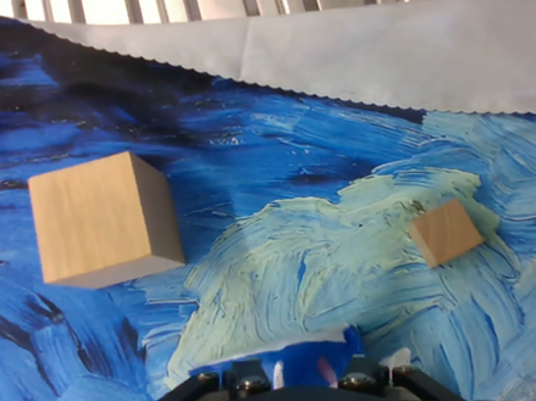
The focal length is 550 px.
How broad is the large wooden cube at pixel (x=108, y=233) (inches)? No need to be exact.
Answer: around 3 inches
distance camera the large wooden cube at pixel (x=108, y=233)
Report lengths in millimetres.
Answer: around 290 millimetres
